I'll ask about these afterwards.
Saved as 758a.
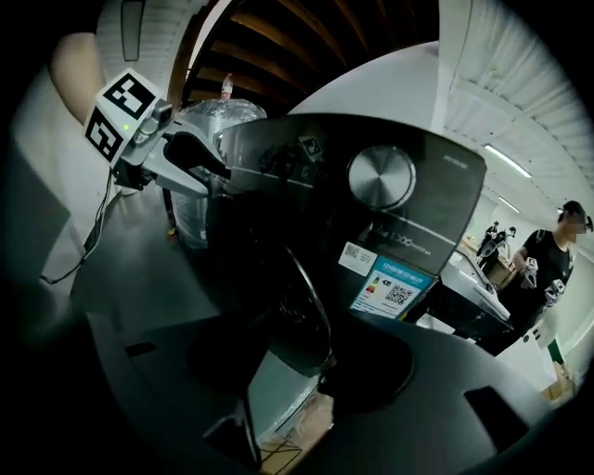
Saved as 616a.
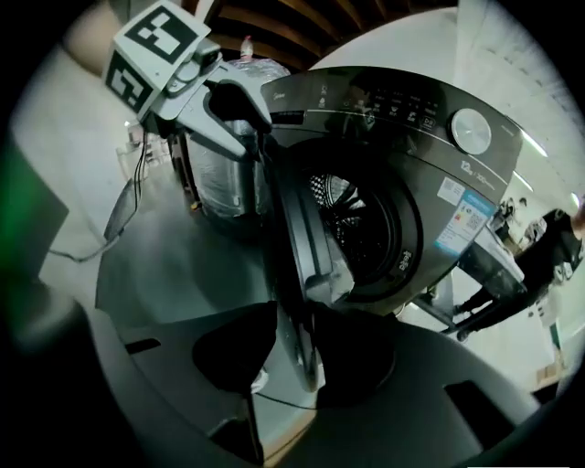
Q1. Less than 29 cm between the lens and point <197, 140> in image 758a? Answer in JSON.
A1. {"value": true}

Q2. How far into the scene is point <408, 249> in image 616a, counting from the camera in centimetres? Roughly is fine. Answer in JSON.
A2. {"value_cm": 23}

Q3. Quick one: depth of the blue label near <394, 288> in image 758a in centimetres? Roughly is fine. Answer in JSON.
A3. {"value_cm": 14}

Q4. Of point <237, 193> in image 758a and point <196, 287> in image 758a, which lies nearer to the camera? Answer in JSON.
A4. {"value": "point <237, 193> in image 758a"}

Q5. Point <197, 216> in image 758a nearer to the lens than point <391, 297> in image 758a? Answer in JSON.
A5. {"value": false}

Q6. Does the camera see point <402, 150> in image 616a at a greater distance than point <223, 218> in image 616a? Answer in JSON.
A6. {"value": false}

